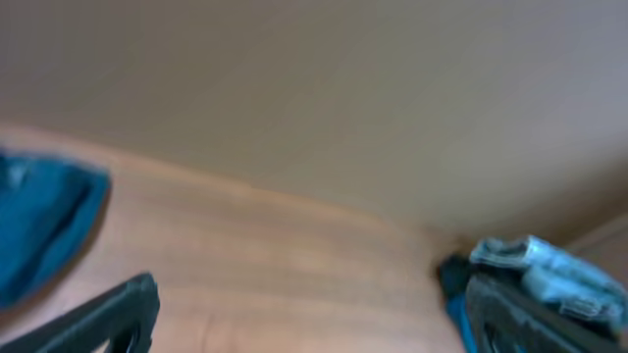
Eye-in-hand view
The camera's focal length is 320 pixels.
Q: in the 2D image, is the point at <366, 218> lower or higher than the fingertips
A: higher
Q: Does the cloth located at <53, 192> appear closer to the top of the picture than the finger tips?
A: yes
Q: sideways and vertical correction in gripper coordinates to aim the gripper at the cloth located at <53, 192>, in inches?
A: left: 12.3 and down: 4.4
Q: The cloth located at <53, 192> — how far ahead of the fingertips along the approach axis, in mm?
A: 260
